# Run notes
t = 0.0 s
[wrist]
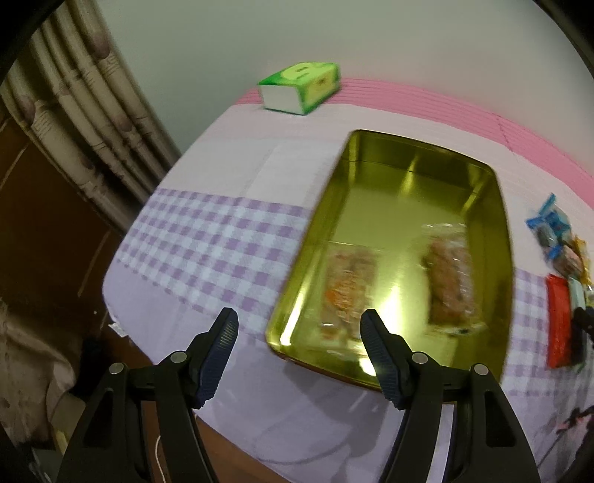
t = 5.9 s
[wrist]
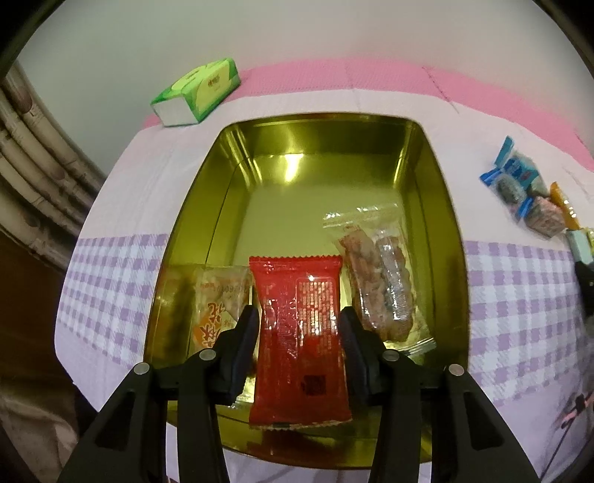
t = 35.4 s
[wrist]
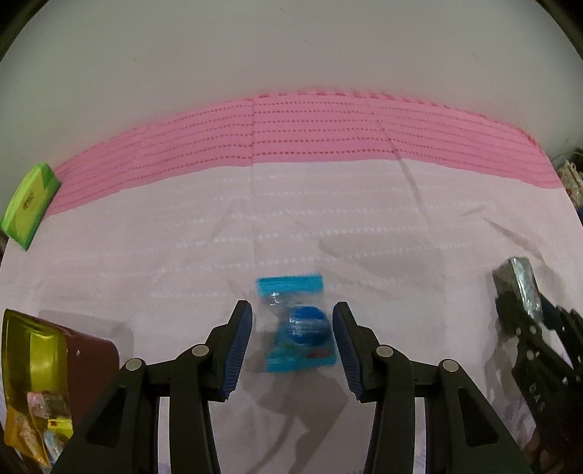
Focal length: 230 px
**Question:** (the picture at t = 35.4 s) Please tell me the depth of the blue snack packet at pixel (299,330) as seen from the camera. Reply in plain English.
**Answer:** I'd say 4.3 in.

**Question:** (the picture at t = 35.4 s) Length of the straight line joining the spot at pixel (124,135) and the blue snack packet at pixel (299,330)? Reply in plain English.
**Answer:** About 14.5 in apart.

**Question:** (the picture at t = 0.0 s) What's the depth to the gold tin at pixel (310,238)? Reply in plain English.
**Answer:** Roughly 7.0 in.

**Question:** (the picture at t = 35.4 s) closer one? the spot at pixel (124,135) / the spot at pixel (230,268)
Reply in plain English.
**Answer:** The nearer one is the spot at pixel (230,268).

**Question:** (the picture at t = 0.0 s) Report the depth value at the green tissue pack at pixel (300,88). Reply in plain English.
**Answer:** About 11.5 in from the camera.

